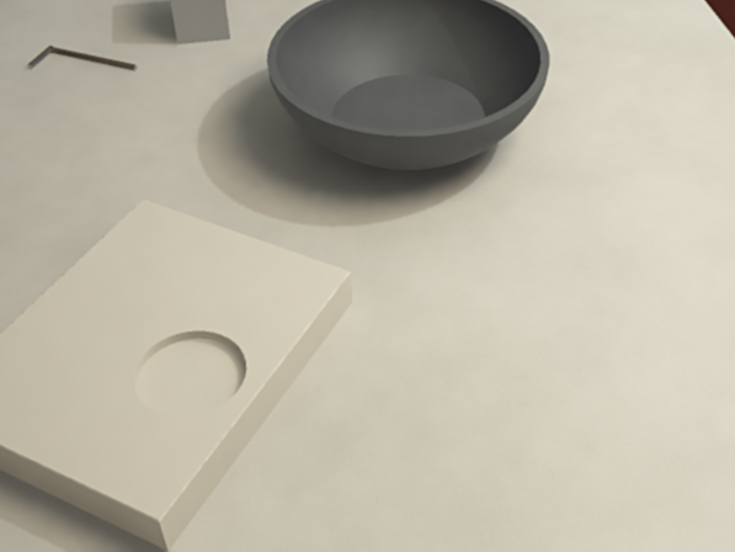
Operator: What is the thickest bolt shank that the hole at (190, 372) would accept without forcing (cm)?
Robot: 4
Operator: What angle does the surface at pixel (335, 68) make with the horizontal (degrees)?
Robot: 45
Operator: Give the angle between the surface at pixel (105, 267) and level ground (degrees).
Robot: 0
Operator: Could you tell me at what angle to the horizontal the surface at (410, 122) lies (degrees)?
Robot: 0
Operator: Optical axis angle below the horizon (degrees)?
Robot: 44
